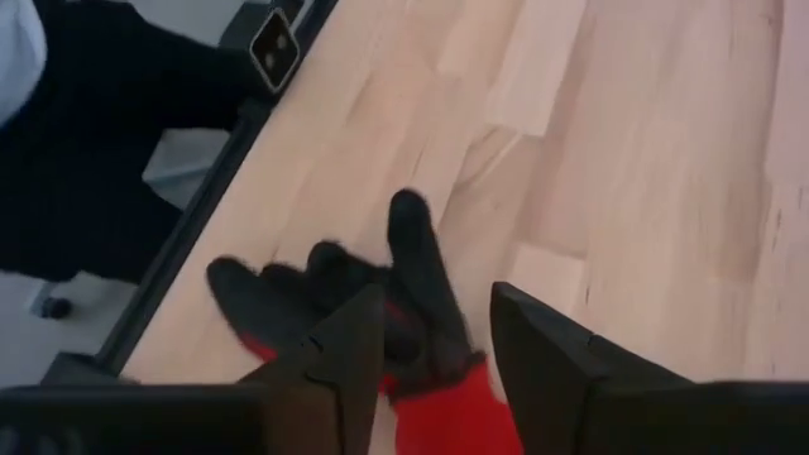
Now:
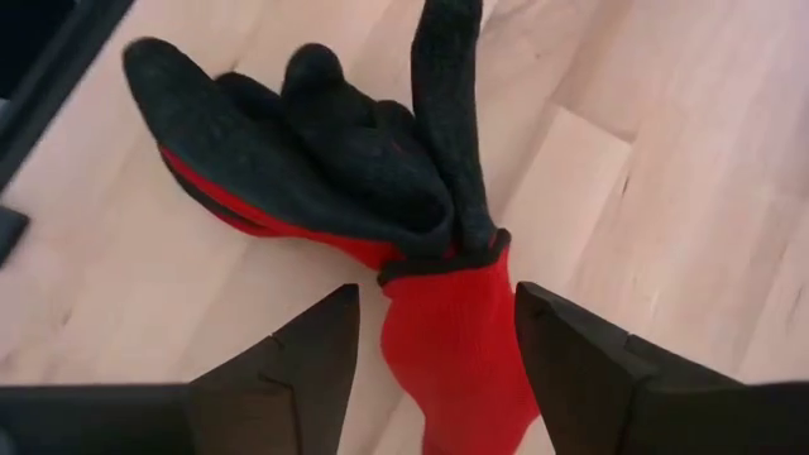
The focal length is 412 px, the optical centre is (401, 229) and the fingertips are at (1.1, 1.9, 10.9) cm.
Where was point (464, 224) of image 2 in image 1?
[435, 356]
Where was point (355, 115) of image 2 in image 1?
[358, 283]
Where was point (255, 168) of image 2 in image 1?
[291, 330]
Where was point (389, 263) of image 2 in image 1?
[392, 389]
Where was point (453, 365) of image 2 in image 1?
out of view
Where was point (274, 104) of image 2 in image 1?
[301, 281]
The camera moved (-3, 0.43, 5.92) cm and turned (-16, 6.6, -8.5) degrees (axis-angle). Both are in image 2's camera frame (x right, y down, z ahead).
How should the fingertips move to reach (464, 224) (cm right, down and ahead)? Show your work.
In image 1: (435, 356)
Lens distortion: small
Corrected for the turn = (435, 356) rotated by (16, -6.6, 8.5) degrees = (377, 237)
Shift in x = 377 - 464 = -87 px
Pixels from centre = 377 - 401 = -24 px
Depth = (focal length × move right - pixels from centre × move ahead) / shift = (412 × (-3) - (-24) × 5.92) / (-87) = (-1236 - (-142.08)) / (-87) = -1093.92 / (-87) = 12.6 cm
Right of the camera = (x - centre x) × depth / focal length = (464 - 401) × 12.6 / 412 = 1.9 cm
Down from the camera = (y - centre y) × depth / focal length = (224 - 229) × 12.6 / 412 = -0.2 cm
From the fingertips = (right, down, depth) - fingertips = (1.9, -0.2, 12.6) - (1.1, 1.9, 10.9) = (0.8, -2.1, 1.7) cm
Between the fingers? no
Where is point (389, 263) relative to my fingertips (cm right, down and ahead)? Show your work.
In image 1: (392, 389)
Lens distortion: small
Corrected for the turn = (392, 389) rotated by (16, -6.6, 8.5) degrees = (332, 262)
Shift in x = 332 - 389 = -57 px
Pixels from centre = 332 - 401 = -69 px
Depth = (focal length × move right - pixels from centre × move ahead) / shift = (412 × (-3) - (-69) × 5.92) / (-57) = (-1236 - (-408.48)) / (-57) = -827.52 / (-57) = 14.5 cm
Right of the camera = (x - centre x) × depth / focal length = (389 - 401) × 14.5 / 412 = -0.4 cm
Down from the camera = (y - centre y) × depth / focal length = (263 - 229) × 14.5 / 412 = 1.2 cm
From the fingertips = (right, down, depth) - fingertips = (-0.4, 1.2, 14.5) - (1.1, 1.9, 10.9) = (-1.5, -0.7, 3.6) cm
Between the fingers? no
